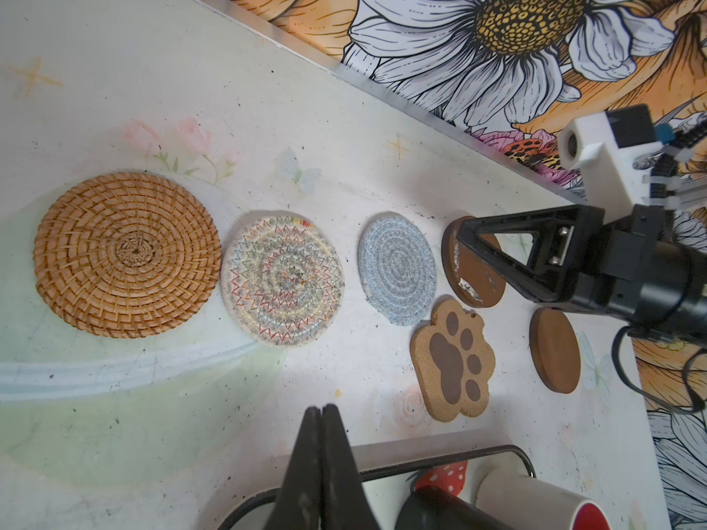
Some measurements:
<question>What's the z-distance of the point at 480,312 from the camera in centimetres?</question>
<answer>38.9</answer>
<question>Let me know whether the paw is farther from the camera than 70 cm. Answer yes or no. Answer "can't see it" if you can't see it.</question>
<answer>no</answer>
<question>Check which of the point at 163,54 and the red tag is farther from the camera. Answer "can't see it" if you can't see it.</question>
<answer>can't see it</answer>
